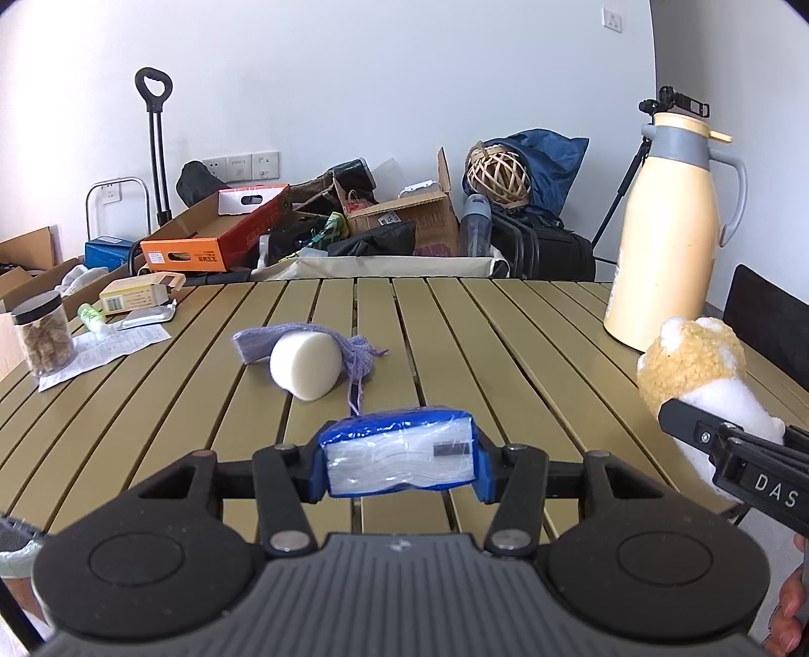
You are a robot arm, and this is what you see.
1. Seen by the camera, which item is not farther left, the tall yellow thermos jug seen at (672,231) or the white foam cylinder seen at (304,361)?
The tall yellow thermos jug.
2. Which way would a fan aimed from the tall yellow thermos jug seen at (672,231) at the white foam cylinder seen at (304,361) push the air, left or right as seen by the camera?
Left.
